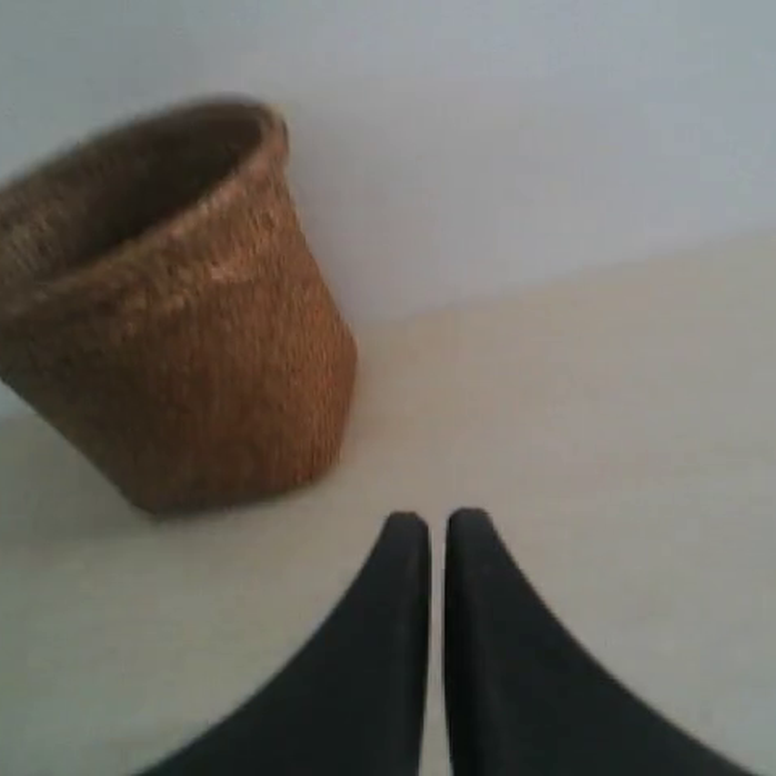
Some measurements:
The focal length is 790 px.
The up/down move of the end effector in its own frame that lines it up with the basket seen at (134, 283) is 4.1 cm down.
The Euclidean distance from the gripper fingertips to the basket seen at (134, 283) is 35.7 cm.
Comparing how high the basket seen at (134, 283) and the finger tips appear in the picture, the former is higher.
